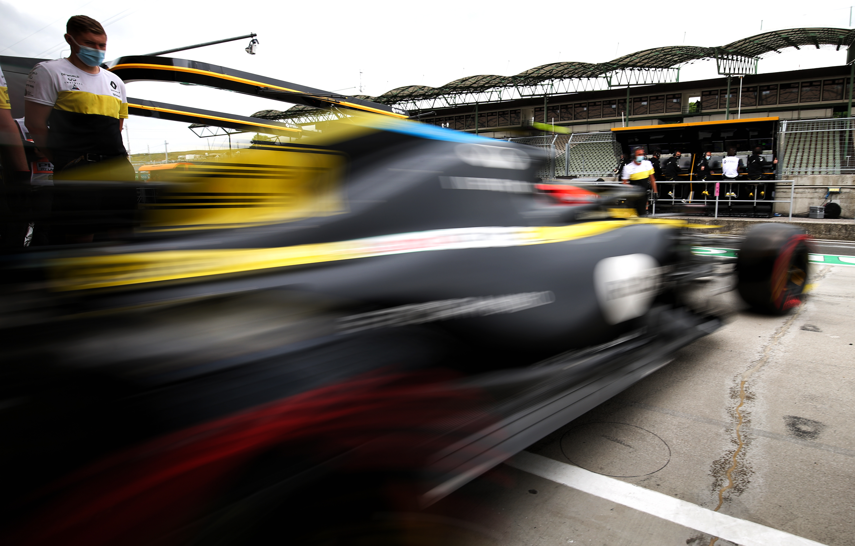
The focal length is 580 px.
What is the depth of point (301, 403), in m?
1.561
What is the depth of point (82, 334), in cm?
142.3
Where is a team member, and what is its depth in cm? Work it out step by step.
Pixel: (79, 125)
Edges: (74, 15), (84, 241)
Apparent span = sqrt((84 - 74)^2 + (241 - 15)^2) = 226 px
Actual span ≈ 111.0 cm
Depth = focal length * actual span / apparent span = 580 * 111.0 / 226 = 284.9 cm
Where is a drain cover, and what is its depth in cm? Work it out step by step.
Pixel: (615, 449)
Edges: (561, 442), (670, 456)
Apparent span = sqrt((670 - 561)^2 + (456 - 442)^2) = 110 px
Actual span ≈ 52.0 cm
Depth = focal length * actual span / apparent span = 580 * 52.0 / 110 = 274.2 cm
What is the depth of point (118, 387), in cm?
138.3
